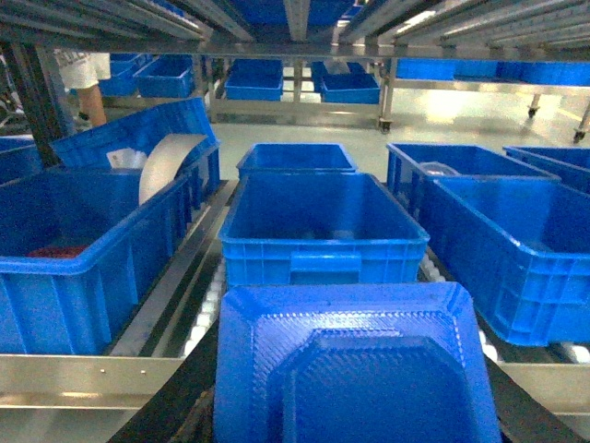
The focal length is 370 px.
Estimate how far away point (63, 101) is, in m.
1.026
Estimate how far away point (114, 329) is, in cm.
57.7
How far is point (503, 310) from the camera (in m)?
0.604
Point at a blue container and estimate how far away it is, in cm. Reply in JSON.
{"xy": [388, 355], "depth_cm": 6.2}
